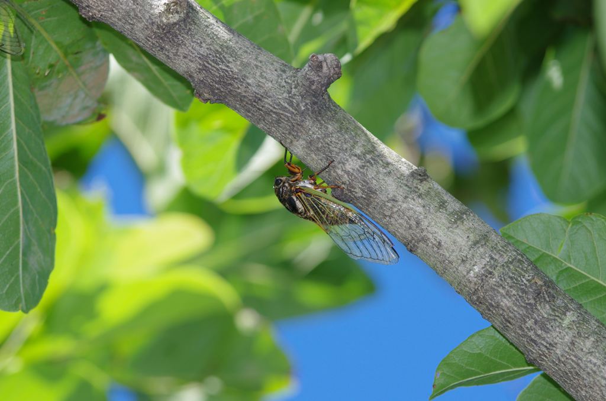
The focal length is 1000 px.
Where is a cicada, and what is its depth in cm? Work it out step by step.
Pixel: (332, 216)
Endpoints: (276, 177), (395, 263)
Size in pixels = √((395 − 276)² + (263 − 177)²) = 147 px
True size ≈ 4.6 cm
Depth = focal length × true size / size in pixels = 1000 × 4.6 / 147 = 31.3 cm
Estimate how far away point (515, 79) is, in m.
0.33
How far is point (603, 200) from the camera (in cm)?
34.4
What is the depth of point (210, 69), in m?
0.23
